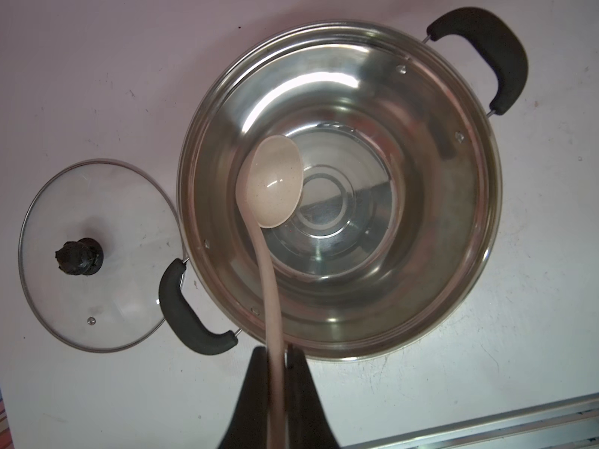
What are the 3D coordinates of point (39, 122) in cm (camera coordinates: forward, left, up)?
(33.1, 37.6, 13.7)

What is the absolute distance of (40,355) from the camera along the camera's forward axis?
0.335 metres

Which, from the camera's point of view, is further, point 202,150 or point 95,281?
point 95,281

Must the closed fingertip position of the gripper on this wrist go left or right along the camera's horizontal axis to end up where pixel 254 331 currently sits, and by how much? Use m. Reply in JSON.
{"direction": "left", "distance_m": 0.031}

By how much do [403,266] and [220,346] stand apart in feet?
0.669

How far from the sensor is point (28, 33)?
331 millimetres

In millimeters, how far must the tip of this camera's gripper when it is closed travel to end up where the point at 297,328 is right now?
140

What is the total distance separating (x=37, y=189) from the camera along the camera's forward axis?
1.088ft

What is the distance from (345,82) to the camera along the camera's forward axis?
9.74 inches

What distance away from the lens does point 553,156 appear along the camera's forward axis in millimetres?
319

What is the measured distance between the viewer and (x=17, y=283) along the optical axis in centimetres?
33.4

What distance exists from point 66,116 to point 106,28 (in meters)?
0.129

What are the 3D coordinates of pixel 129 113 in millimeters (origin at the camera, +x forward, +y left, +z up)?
(328, 236, 144)

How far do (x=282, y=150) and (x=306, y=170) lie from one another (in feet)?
0.251

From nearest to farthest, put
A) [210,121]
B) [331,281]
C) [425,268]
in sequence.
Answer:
1. [210,121]
2. [425,268]
3. [331,281]

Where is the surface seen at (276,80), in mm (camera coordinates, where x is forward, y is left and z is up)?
(233, 23, 127)

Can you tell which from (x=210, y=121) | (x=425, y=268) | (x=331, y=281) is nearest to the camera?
(x=210, y=121)

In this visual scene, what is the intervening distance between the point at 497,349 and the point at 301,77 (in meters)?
0.368

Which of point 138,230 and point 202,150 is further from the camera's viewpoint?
point 138,230

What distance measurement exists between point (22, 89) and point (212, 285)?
41.9cm

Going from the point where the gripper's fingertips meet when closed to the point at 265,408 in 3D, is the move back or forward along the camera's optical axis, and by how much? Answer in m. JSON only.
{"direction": "back", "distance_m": 0.028}

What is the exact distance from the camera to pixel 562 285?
1.050 ft

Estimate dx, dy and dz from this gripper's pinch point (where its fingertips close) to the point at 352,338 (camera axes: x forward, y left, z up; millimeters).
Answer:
(137, -54, -47)

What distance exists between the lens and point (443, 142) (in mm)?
245

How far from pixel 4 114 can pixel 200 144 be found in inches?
14.53

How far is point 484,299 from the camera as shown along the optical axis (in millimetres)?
322

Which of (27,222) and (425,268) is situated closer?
(425,268)
